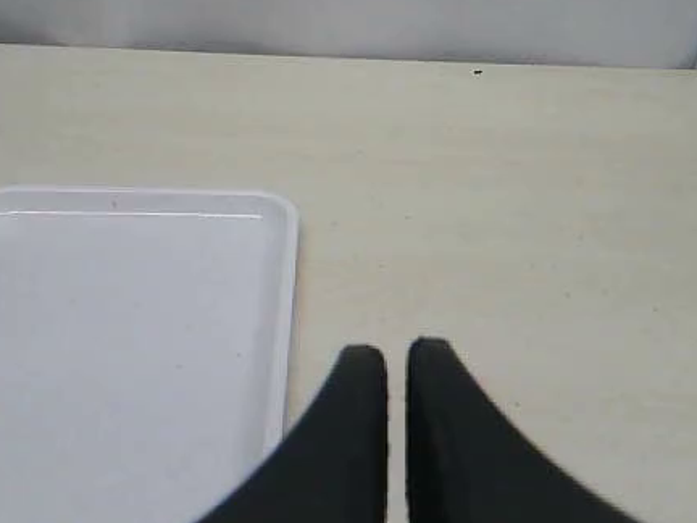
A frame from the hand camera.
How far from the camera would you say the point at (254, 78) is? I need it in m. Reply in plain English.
The point at (254, 78) has a depth from the camera of 0.591 m.
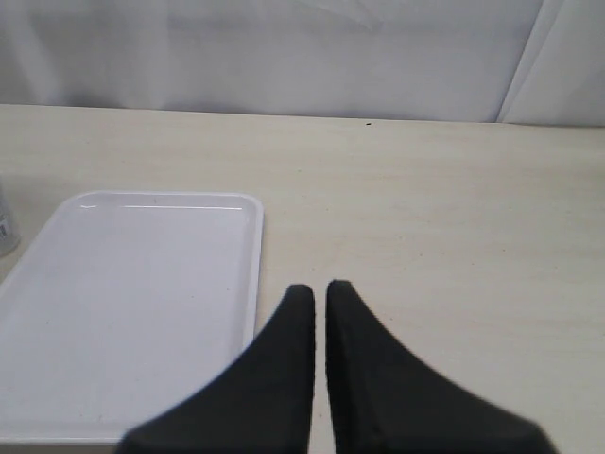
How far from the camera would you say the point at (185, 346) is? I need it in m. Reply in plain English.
The point at (185, 346) has a depth from the camera of 0.314 m.
